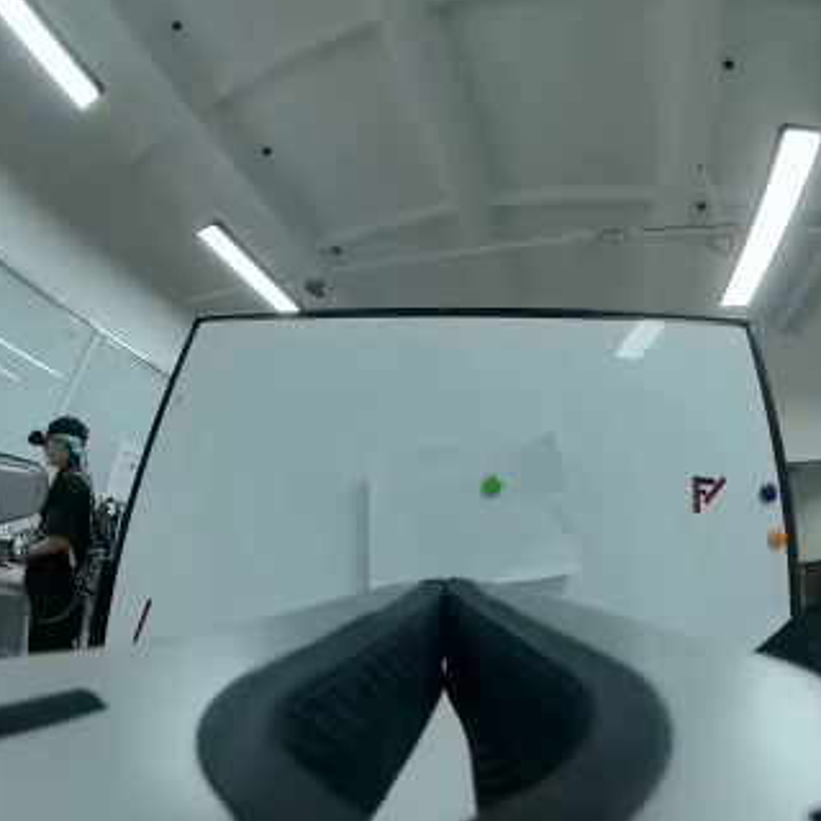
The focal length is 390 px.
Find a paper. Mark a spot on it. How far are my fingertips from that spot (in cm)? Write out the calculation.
Where the fingertips would meet: pixel (419, 568), depth ≈ 10.7 cm
Paper: pixel (434, 524), depth ≈ 57.5 cm
Forward = object depth - fingertip depth = 57.5 - 10.7 = 46.8 cm
Right of the fingertips ≈ -0.6 cm
Down from the fingertips ≈ 15.9 cm
Distance = √(forward² + right² + down²) = √(46.8² + (-0.6)² + 15.9²) = 49.4 cm
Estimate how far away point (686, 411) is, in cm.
59.7
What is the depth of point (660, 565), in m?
0.50
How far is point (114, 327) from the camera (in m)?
2.99
